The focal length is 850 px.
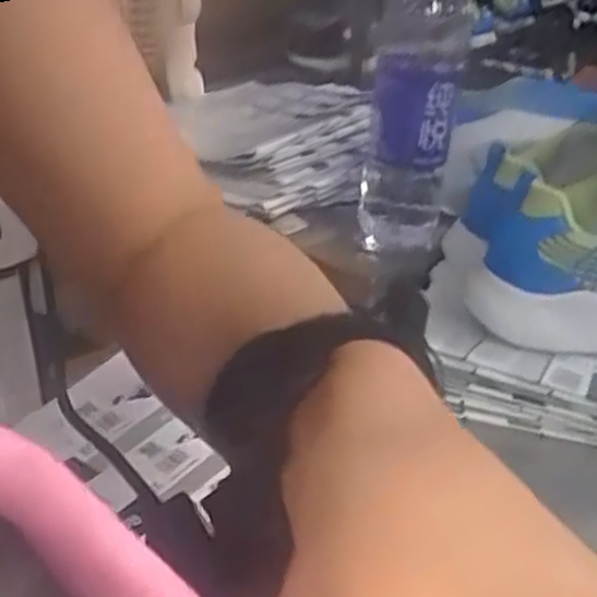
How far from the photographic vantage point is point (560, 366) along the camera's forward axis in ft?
1.74

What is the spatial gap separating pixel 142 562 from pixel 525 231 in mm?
434

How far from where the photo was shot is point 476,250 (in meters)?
0.62

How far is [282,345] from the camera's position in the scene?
217 millimetres

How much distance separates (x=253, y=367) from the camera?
218mm

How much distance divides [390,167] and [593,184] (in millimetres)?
143

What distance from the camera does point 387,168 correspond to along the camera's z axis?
2.100 feet

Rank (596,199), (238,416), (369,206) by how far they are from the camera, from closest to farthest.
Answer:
(238,416), (596,199), (369,206)

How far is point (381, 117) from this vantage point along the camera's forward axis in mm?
631

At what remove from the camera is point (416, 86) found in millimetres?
636

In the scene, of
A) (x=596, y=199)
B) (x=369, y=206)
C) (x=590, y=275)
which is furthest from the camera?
(x=369, y=206)

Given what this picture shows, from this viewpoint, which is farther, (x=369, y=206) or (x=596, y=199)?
(x=369, y=206)

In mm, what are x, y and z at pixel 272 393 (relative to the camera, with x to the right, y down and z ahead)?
(-6, 23, 207)

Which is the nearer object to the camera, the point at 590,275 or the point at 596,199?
the point at 590,275

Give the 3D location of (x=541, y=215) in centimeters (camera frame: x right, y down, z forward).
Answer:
(14.7, -5.0, 52.5)

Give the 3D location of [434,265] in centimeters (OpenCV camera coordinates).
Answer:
(10.4, -2.5, 65.2)

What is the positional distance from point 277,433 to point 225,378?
0.096ft

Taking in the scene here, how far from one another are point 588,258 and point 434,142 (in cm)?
15.4

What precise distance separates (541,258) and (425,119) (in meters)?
0.16

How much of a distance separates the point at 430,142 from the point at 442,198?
0.153ft

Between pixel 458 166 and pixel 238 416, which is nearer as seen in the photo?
pixel 238 416

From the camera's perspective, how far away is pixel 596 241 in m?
0.52

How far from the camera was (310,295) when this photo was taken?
272 millimetres
